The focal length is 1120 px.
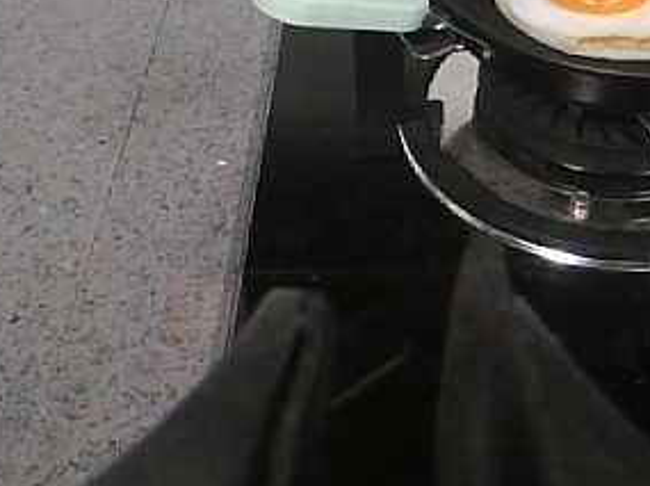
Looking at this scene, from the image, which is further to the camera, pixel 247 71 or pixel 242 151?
pixel 247 71

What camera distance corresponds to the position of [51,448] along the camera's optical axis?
15.17 inches

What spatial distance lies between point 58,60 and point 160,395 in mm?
202

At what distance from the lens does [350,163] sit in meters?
0.471

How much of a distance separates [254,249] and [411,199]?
6.7 cm

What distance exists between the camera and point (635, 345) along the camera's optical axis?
1.308ft

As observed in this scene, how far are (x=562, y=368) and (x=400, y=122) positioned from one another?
14.62 inches

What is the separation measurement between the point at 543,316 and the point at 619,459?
328 mm

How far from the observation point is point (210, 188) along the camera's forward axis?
0.467m

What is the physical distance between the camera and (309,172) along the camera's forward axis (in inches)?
18.41

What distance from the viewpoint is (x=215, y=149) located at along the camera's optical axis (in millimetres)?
484

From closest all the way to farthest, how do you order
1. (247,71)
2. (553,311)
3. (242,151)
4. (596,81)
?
(596,81)
(553,311)
(242,151)
(247,71)

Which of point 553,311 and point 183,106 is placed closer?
point 553,311

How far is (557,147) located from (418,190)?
61 mm

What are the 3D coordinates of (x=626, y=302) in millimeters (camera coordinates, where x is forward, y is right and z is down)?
(412, 111, 22)

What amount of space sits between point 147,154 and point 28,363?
112mm

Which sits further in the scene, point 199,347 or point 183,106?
point 183,106

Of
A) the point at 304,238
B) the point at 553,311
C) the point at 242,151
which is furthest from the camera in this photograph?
the point at 242,151

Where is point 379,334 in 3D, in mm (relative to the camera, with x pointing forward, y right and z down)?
(409, 20, 32)

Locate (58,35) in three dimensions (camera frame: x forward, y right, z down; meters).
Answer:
(0.543, -0.128, -0.100)

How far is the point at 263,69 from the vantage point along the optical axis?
521 mm

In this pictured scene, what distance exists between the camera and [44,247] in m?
0.447

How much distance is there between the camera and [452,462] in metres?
0.119
